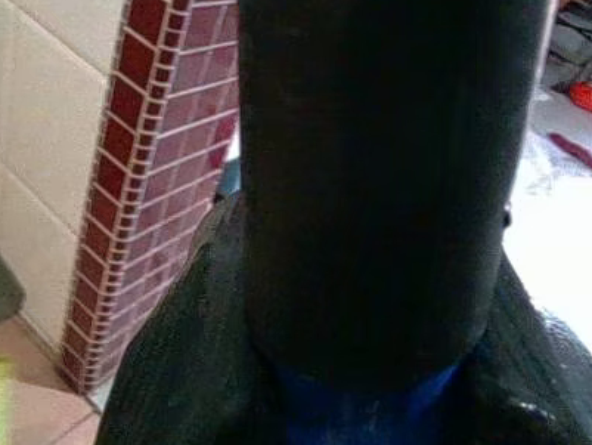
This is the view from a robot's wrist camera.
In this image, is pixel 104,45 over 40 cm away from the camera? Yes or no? yes
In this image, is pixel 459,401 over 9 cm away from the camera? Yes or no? no
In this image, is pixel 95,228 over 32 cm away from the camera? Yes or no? yes
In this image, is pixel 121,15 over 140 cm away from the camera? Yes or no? no
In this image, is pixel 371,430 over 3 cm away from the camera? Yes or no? yes
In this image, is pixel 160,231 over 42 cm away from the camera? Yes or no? yes
